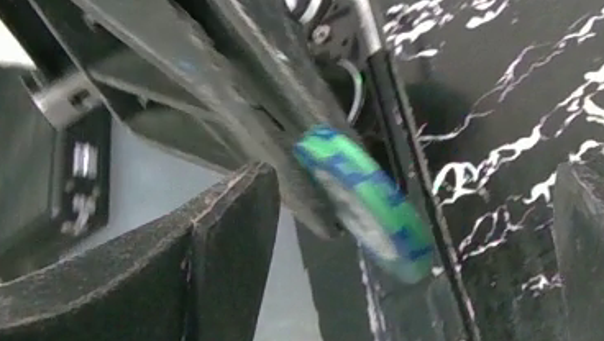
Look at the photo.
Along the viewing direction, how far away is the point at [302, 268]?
Somewhere near 57.7 cm.
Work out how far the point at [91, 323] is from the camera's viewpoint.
8.0 cm or so.
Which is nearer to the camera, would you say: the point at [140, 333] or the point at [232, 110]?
That would be the point at [140, 333].
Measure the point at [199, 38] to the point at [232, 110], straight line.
It's about 1.8 cm.
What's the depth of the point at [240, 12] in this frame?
It's 16.7 cm away.
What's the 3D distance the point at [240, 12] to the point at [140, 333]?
I get 9.3 cm.
